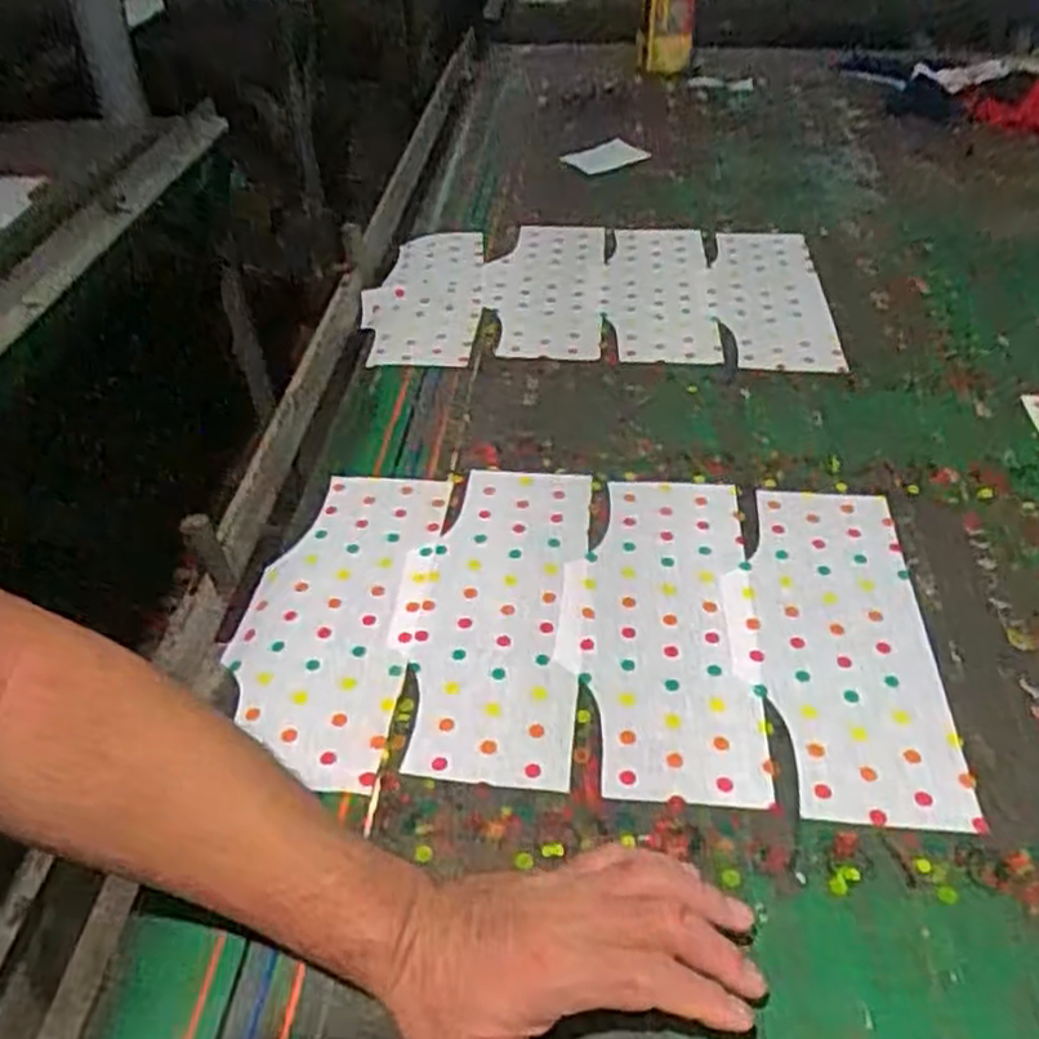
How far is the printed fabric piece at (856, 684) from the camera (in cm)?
61.7
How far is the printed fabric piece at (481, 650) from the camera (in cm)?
64.5
